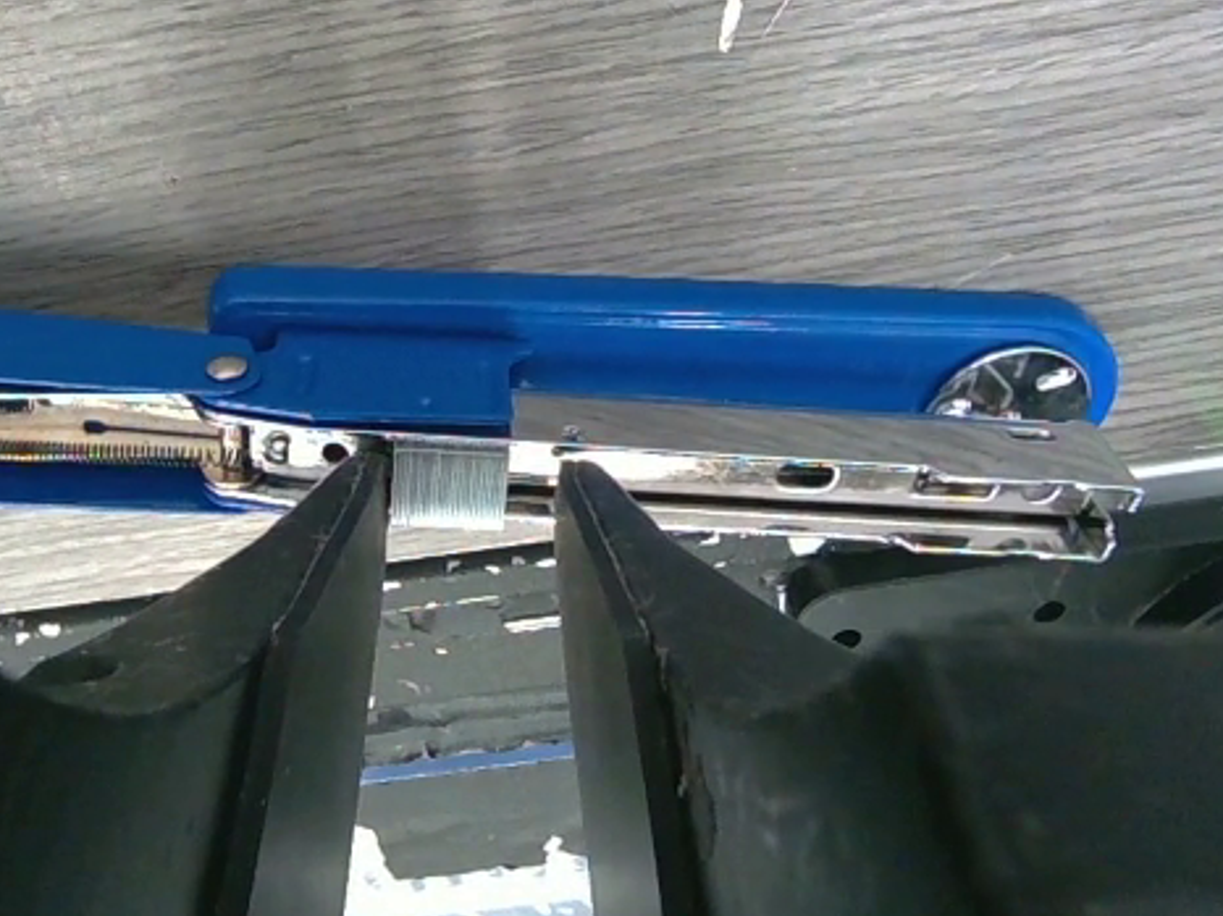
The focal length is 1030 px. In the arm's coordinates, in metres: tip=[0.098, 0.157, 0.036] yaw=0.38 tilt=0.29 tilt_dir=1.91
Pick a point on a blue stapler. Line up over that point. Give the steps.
Blue stapler: at (914, 418)
Spot straight below the gripper: (469, 479)
Gap right in the picture ≈ 0.070 m
Gap up in the picture ≈ 0.000 m
Picture right, in the arm's axes = (cos(yaw), sin(yaw)) = (cos(0.38), sin(0.38)) = (0.929, 0.371)
Picture up, in the arm's axes = (-sin(yaw), cos(yaw)) = (-0.371, 0.929)
Move = gap right × picture right + gap up × picture up = 0.070 × (0.929, 0.371) + 0.000 × (-0.371, 0.929) = (0.065, 0.026) m
Goal = tip + move = (0.098, 0.157) + (0.065, 0.026) = (0.163, 0.183) m
Distance to move = √(0.065² + 0.026²) = 0.070 m
Lined up before the move (within 0.02 m)? 0.070 ≥ 0.02, so no
